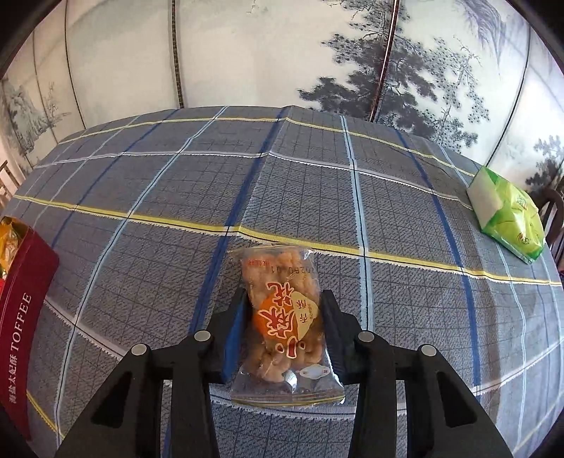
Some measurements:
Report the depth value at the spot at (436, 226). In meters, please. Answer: 0.181 meters
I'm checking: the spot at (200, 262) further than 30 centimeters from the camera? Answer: nope
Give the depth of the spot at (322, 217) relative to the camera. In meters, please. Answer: 0.176 meters
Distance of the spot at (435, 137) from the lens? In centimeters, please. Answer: 44.6 centimeters
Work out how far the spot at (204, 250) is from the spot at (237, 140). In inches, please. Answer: 6.6 inches
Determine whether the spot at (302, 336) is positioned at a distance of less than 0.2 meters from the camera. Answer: yep
